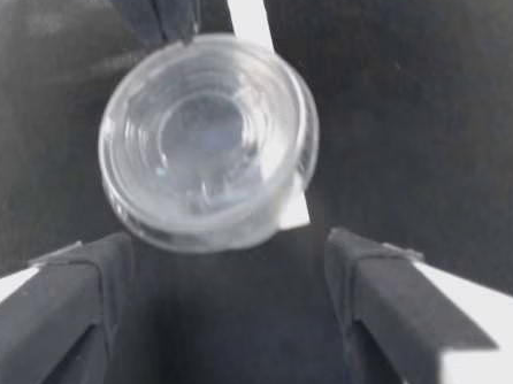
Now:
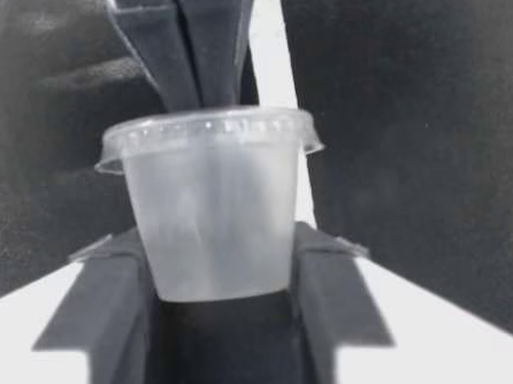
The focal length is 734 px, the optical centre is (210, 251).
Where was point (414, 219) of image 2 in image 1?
[393, 156]
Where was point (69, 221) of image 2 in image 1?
[69, 183]
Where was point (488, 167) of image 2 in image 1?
[460, 103]
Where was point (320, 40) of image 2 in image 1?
[297, 0]
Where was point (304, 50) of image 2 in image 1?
[282, 9]
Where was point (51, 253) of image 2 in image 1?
[53, 213]
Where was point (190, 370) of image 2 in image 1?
[188, 312]
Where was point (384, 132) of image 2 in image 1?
[361, 79]
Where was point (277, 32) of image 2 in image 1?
out of view
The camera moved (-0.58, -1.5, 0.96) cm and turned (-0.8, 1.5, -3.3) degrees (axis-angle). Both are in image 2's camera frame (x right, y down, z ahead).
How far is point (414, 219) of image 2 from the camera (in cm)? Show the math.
In image 1: (393, 156)
Lens distortion: small
Without the rotation = (393, 156) rotated by (0.8, -1.5, 3.3) degrees = (378, 156)
Parallax in y = 156 - 219 = -63 px
Pixels from centre = 156 - 251 = -95 px
Depth = (focal length · move down - pixels from centre · move ahead) / parallax = (734 · (-1.5) - (-95) · 0.96) / (-63) = (-1101 - (-91.2)) / (-63) = -1009.8 / (-63) = 16.0 cm
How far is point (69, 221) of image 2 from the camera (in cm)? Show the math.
In image 1: (69, 183)
Lens distortion: small
Without the rotation = (69, 183) rotated by (0.8, -1.5, 3.3) degrees = (53, 164)
Parallax in y = 164 - 221 = -57 px
Pixels from centre = 164 - 251 = -87 px
Depth = (focal length · move down - pixels from centre · move ahead) / parallax = (734 · (-1.5) - (-87) · 0.96) / (-57) = (-1101 - (-83.52)) / (-57) = -1017.48 / (-57) = 17.9 cm
